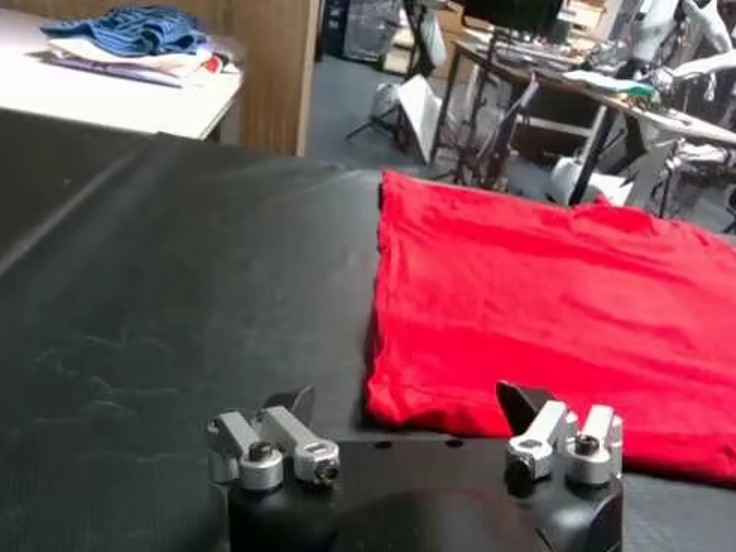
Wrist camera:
From the camera, how far is the point at (x=258, y=140)? Reply in plain English. -> Measured from the camera, the point at (x=258, y=140) is 114.4 cm away.
Camera distance of the point at (x=582, y=330)? Reply in plain English. -> The distance from the camera to the point at (x=582, y=330) is 40.6 cm.
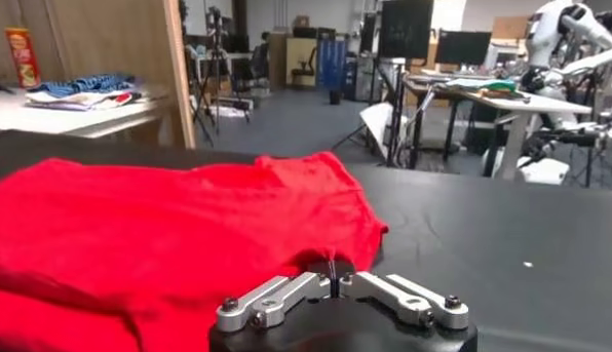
From the camera, how far is the point at (x=468, y=141)? Reply in plain English. -> Measured from the camera, the point at (x=468, y=141) is 352.6 cm away.
Camera distance of the point at (x=121, y=11)? Reply in plain English. -> The distance from the camera to the point at (x=121, y=11) is 137.3 cm.
